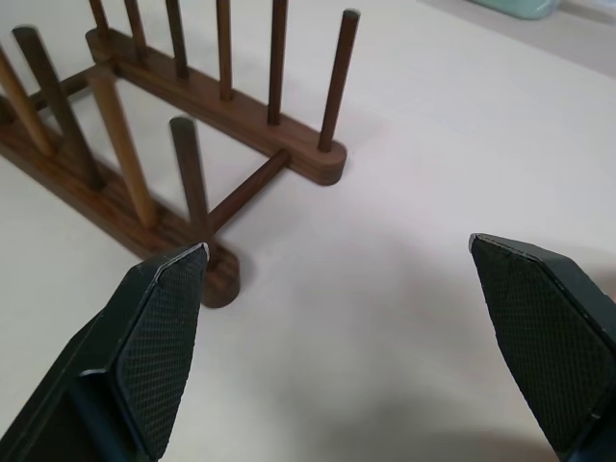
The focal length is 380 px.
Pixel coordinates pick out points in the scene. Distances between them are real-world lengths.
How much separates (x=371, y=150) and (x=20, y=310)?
0.215m

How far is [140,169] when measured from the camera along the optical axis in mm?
161

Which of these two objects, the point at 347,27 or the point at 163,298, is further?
the point at 347,27

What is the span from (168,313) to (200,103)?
20.7cm

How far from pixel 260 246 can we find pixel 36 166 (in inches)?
5.04

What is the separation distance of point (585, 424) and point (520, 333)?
0.068 ft

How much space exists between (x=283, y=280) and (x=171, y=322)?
4.47 inches

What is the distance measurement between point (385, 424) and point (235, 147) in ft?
0.601

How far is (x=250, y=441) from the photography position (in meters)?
0.146

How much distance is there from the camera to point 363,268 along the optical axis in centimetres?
19.7

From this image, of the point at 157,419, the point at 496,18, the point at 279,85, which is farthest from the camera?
the point at 496,18

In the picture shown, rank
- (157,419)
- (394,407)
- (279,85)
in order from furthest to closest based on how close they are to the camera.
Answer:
(279,85) > (394,407) > (157,419)

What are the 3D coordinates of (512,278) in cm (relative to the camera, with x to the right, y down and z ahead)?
(4.7, 1.1, 8.4)

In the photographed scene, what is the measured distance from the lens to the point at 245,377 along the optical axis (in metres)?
0.160

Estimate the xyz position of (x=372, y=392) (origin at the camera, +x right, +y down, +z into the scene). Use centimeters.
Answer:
(3.0, 6.8, 16.0)

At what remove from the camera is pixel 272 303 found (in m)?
0.182

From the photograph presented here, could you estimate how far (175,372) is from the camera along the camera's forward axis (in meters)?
0.078

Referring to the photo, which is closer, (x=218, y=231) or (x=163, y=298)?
(x=163, y=298)

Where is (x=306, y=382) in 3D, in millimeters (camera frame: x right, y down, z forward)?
(2, 65, 161)

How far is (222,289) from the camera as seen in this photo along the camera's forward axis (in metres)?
0.165

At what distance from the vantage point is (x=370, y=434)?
150mm

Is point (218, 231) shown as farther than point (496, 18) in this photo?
No

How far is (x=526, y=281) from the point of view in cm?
7.8
